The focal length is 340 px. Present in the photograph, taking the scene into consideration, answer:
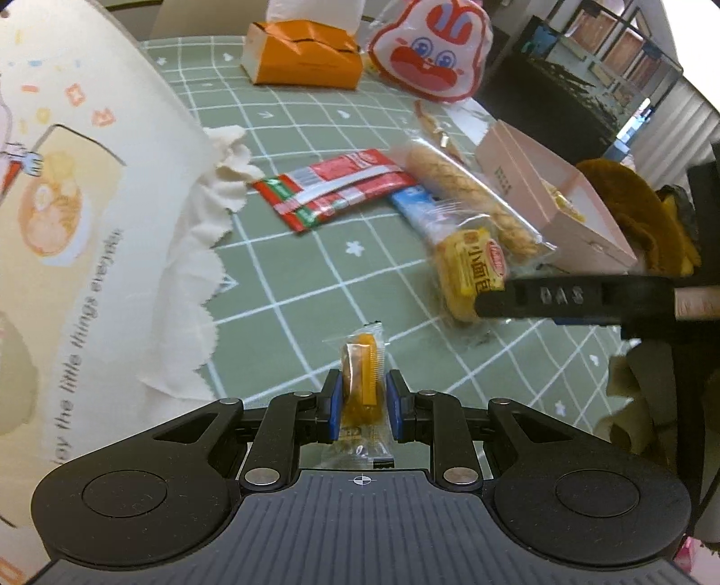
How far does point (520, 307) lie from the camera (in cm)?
15.0

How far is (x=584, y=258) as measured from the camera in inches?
13.19

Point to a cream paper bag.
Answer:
[81,224]

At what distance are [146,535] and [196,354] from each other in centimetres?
13.6

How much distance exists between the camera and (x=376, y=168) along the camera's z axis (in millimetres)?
289

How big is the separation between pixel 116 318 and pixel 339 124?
313mm

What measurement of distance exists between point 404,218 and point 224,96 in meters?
0.247

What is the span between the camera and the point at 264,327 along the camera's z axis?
0.189m

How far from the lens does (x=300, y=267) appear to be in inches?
8.70

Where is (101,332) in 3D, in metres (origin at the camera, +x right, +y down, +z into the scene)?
(-0.108, 0.015, 0.111)

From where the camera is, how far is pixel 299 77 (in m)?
0.357

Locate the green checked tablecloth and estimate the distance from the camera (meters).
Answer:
(288, 288), 0.209 meters

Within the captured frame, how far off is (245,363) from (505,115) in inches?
94.24

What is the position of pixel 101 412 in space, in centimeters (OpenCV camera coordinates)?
(-10.4, 4.6, 10.0)

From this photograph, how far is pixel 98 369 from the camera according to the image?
105 mm

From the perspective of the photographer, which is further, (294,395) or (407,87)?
(407,87)

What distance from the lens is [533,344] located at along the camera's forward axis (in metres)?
0.263

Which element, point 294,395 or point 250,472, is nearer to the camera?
point 250,472

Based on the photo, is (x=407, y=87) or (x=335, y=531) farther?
(x=407, y=87)
